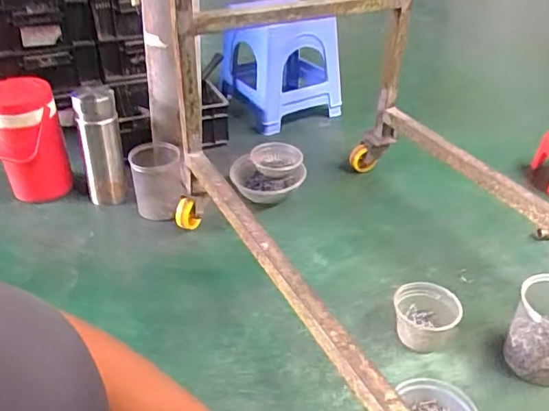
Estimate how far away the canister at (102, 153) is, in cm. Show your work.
Edge pixels: (90, 86), (110, 205)
Physical size ~ 25.0 cm
Size in the image = sqrt((110 - 90)**2 + (205 - 86)**2) = 121 px
Focal length ~ 530 px
Distance from the camera = focal length * physical size / size in the image = 530 * 25.0 / 121 = 109.5 cm
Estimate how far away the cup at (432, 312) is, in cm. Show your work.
Edge pixels: (428, 281), (428, 353)
Physical size ~ 11.5 cm
Size in the image = 353 - 281 = 72 px
Distance from the camera = focal length * physical size / size in the image = 530 * 11.5 / 72 = 84.7 cm
